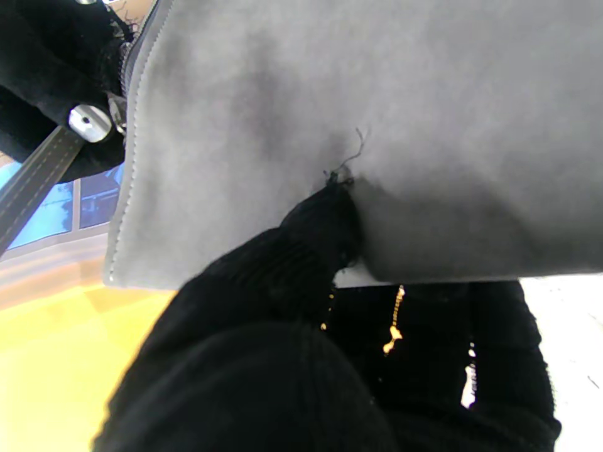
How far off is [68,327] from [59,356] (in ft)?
0.135

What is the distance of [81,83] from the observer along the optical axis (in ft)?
0.457

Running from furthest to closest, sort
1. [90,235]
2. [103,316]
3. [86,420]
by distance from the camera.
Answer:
[90,235]
[103,316]
[86,420]

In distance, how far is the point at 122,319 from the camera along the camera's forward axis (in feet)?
1.665

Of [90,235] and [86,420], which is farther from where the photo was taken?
[90,235]

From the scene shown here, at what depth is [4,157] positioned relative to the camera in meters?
0.708

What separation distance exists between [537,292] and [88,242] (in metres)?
0.633

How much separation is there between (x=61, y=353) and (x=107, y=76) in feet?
1.534

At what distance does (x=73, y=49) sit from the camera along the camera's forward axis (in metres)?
0.173

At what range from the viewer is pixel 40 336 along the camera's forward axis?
0.500 metres

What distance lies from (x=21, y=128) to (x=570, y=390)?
0.366m

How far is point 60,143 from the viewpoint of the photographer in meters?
0.146

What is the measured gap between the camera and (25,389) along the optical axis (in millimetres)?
460

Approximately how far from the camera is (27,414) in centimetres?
44.3

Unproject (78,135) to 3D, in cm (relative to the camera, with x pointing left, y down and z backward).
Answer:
(9.6, -3.9, -14.8)

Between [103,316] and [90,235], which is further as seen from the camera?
[90,235]

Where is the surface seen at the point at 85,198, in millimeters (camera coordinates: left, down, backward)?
(400, -51, -639)

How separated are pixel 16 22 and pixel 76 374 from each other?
18.86 inches

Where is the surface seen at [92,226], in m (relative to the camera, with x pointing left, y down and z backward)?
(0.366, 0.002, -0.602)

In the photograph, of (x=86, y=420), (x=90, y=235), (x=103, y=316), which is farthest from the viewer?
(x=90, y=235)

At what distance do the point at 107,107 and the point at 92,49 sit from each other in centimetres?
5.4

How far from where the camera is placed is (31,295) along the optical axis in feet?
1.768
